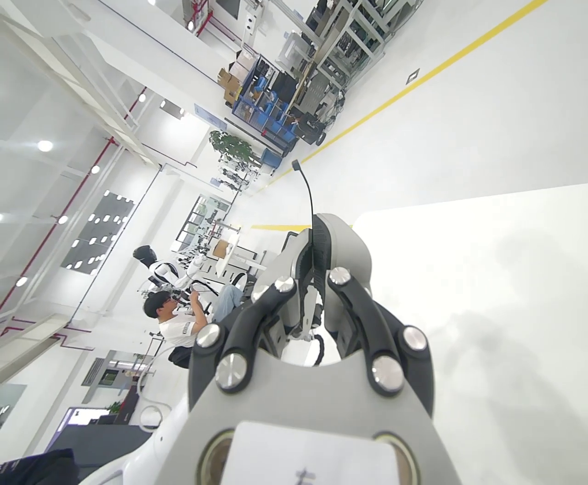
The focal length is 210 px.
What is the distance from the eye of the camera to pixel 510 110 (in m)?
1.108

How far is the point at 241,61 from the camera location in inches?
175.71

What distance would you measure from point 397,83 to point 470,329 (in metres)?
2.663

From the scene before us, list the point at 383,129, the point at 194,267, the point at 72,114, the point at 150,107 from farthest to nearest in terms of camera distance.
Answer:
the point at 150,107 → the point at 72,114 → the point at 194,267 → the point at 383,129

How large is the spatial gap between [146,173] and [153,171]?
0.604 ft

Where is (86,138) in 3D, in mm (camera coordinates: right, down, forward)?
(-5734, -2240, 5200)

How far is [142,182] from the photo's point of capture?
19.565ft

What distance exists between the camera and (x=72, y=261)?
5061 millimetres

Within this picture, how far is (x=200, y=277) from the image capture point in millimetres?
2764

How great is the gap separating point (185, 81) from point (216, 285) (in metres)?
4.299

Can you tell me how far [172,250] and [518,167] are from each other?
7166 mm

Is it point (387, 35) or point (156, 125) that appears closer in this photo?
point (387, 35)

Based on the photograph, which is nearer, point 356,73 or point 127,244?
point 356,73

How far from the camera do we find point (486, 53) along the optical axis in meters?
1.400

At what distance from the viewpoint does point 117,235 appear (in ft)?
18.141

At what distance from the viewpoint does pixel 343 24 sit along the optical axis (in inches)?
112.30

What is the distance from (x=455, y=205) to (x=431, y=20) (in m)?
2.956

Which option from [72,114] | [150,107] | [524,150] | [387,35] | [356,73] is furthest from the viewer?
[150,107]

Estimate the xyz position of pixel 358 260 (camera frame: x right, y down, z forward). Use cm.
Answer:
(2.3, 1.6, 10.0)

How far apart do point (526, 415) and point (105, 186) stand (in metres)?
7.991

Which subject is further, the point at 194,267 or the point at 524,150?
the point at 194,267

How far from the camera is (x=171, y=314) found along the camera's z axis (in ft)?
6.624

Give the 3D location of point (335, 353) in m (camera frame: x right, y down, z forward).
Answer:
(0.053, 0.282, 0.454)
